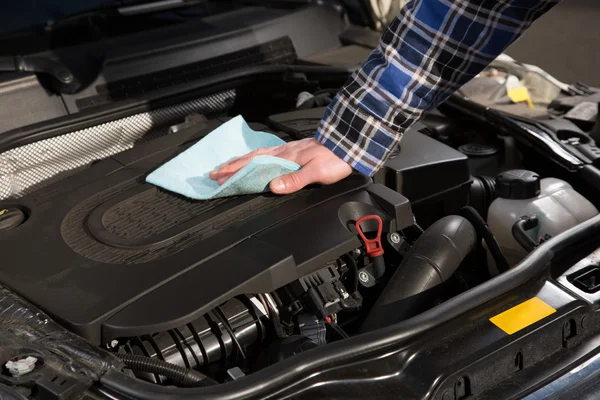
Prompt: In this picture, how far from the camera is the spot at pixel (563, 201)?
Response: 1.86 metres

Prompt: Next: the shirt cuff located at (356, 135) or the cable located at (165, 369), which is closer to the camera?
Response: The cable

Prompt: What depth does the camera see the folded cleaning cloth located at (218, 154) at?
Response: 1.85 metres

